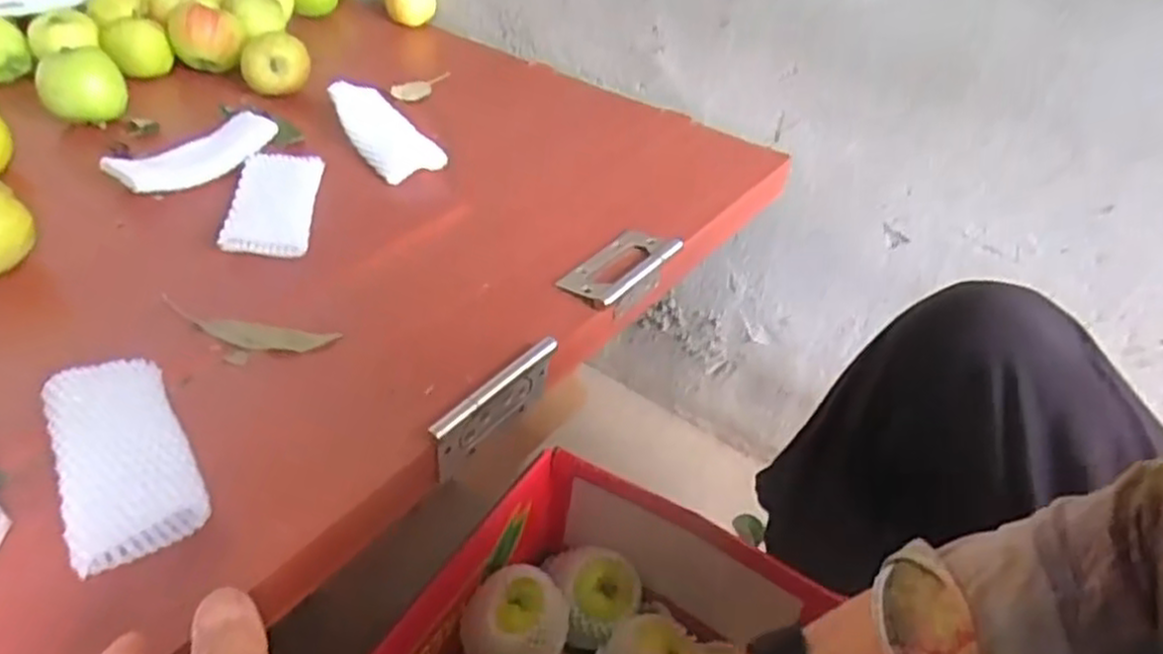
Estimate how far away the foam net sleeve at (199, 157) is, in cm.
58.7
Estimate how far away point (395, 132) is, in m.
0.631
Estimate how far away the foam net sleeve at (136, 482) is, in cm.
37.8
